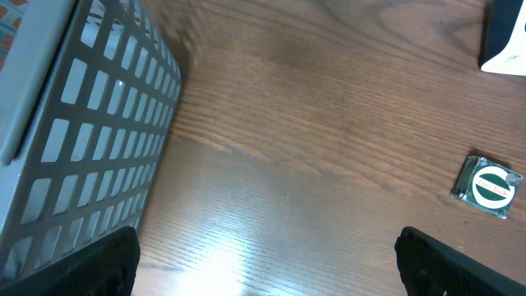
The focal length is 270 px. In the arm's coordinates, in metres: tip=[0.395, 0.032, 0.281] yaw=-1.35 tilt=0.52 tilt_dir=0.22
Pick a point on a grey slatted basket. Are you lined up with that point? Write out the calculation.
Grey slatted basket: at (86, 135)
Where the gripper would land: (264, 185)
Offset right in the picture ~ -0.122 m
Offset up in the picture ~ 0.048 m
Picture right, in the arm's axes = (cos(yaw), sin(yaw)) = (cos(-1.35), sin(-1.35)) = (0.219, -0.976)
Picture up, in the arm's axes = (-sin(yaw), cos(yaw)) = (0.976, 0.219)
Move = offset right * picture right + offset up * picture up = -0.122 * (0.219, -0.976) + 0.048 * (0.976, 0.219) = (0.020, 0.130) m
Goal = tip + move = (0.395, 0.032) + (0.020, 0.130) = (0.415, 0.162) m
Length of the move = sqrt(0.020**2 + 0.130**2) = 0.132 m
Lined up (within 0.02 m)? 0.132 >= 0.02, so no
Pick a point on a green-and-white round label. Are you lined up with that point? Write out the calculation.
Green-and-white round label: at (494, 192)
Where the gripper would land: (264, 185)
Offset right in the picture ~ 0.307 m
Offset up in the picture ~ -0.006 m
Picture right, in the arm's axes = (cos(yaw), sin(yaw)) = (cos(-1.35), sin(-1.35)) = (0.219, -0.976)
Picture up, in the arm's axes = (-sin(yaw), cos(yaw)) = (0.976, 0.219)
Move = offset right * picture right + offset up * picture up = 0.307 * (0.219, -0.976) + (-0.006) * (0.976, 0.219) = (0.061, -0.301) m
Goal = tip + move = (0.395, 0.032) + (0.061, -0.301) = (0.456, -0.269) m
Length of the move = sqrt(0.061**2 + (-0.301)**2) = 0.307 m
Lined up (within 0.02 m)? 0.307 >= 0.02, so no
